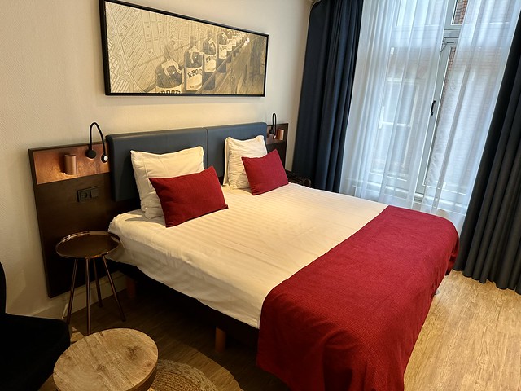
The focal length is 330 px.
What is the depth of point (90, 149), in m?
2.086
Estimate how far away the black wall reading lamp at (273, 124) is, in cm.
370.7
